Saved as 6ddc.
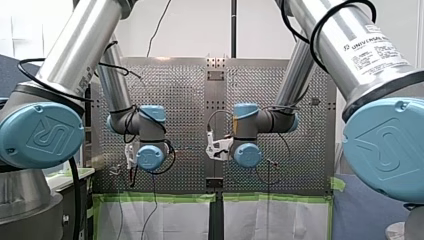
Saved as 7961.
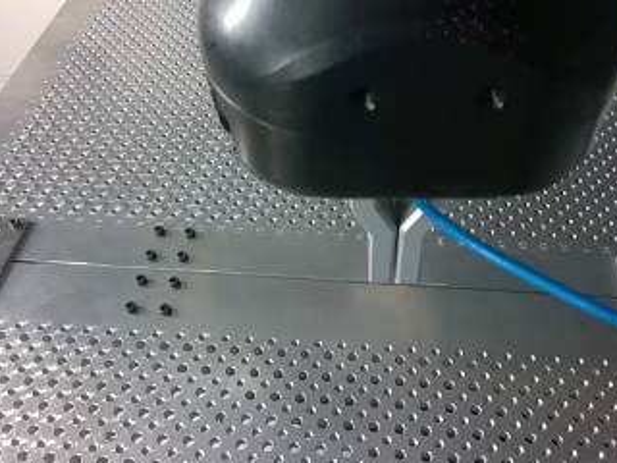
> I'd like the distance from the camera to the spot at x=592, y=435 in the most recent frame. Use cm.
43.4
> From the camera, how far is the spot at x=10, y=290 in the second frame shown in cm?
54.9
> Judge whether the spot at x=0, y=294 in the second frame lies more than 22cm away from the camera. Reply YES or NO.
YES
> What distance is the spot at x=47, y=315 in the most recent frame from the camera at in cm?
52.9
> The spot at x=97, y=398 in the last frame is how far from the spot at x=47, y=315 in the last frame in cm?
10.0
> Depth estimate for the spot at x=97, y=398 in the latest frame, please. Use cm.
47.5
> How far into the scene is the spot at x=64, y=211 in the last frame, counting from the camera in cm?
61.2
